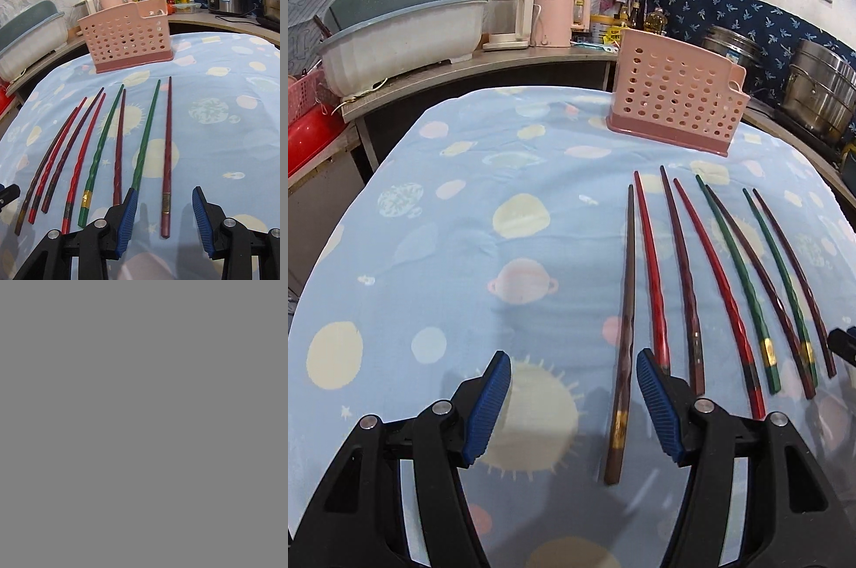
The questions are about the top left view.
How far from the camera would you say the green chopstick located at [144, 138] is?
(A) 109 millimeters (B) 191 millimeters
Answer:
(B) 191 millimeters
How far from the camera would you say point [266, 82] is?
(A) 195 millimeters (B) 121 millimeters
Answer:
(A) 195 millimeters
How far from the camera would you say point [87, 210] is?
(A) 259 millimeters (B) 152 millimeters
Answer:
(B) 152 millimeters
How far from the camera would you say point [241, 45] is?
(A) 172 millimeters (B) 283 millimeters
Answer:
(B) 283 millimeters
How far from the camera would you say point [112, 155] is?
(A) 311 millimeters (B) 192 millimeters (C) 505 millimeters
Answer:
(B) 192 millimeters
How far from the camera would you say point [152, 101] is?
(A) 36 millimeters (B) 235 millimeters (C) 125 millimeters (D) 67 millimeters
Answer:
(B) 235 millimeters
